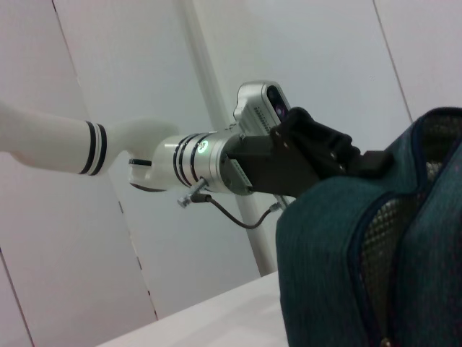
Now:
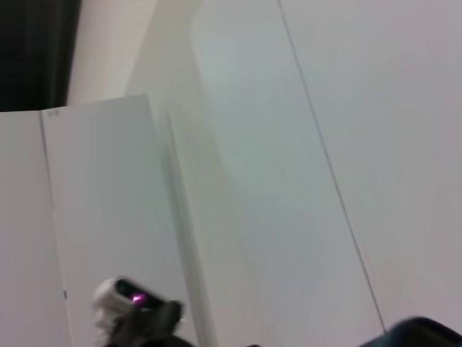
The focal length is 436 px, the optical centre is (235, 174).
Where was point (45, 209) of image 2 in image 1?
[67, 62]
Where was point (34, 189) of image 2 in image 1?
[52, 42]
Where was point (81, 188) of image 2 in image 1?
[99, 38]
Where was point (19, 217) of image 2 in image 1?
[43, 72]
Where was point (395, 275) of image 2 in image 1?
[433, 83]
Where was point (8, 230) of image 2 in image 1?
[35, 86]
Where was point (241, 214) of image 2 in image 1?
[267, 48]
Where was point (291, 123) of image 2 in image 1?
out of view
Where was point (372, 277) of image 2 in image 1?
[408, 90]
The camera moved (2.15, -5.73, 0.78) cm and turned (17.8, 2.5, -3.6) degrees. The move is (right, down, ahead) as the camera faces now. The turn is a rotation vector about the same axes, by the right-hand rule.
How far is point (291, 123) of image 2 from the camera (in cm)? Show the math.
Same point in image 1: out of view, so can't triangulate
Depth: about 79.0 cm
